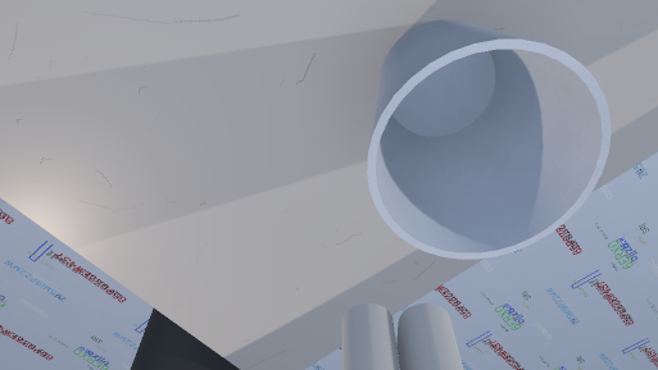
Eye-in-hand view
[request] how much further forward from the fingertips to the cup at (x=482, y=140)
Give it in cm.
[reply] 15.2cm
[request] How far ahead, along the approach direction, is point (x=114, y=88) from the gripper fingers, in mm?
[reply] 168mm
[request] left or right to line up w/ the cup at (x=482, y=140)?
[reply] Right
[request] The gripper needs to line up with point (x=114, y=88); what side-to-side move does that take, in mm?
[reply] Left by 119mm
